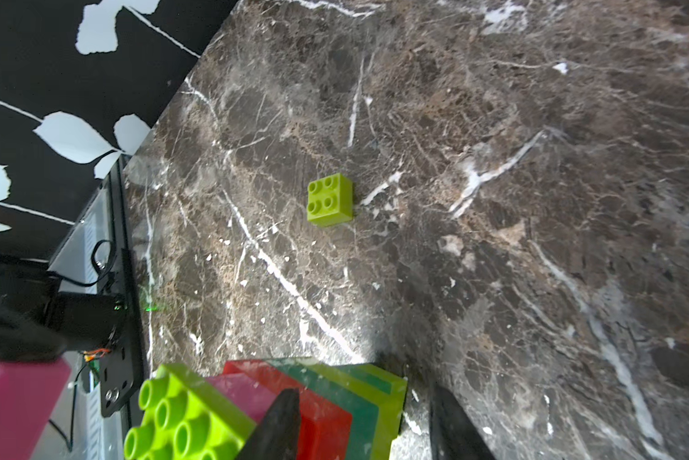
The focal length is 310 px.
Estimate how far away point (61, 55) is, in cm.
44.3
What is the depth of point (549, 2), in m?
0.205
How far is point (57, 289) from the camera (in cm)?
33.6
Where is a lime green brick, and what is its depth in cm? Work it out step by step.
Pixel: (329, 191)
Edges: (307, 200), (352, 200)
Apparent size = 352 - 307 = 45 px
True size ≈ 3.5 cm
Depth = focal length × true size / apparent size = 310 × 3.5 / 45 = 24.1 cm
